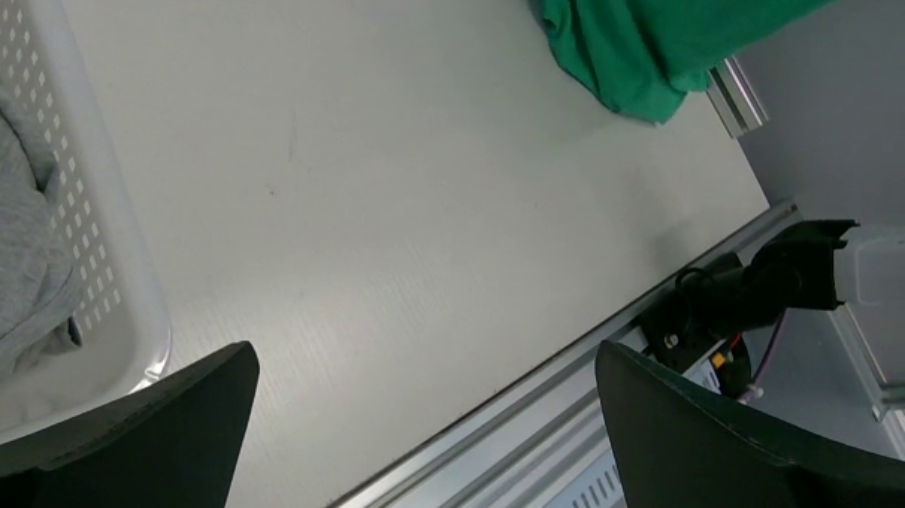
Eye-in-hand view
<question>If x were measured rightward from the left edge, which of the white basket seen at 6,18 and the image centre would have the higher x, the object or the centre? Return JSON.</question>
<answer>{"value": "the centre"}</answer>
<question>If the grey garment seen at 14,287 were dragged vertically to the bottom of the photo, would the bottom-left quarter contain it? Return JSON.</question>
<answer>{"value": "yes"}</answer>
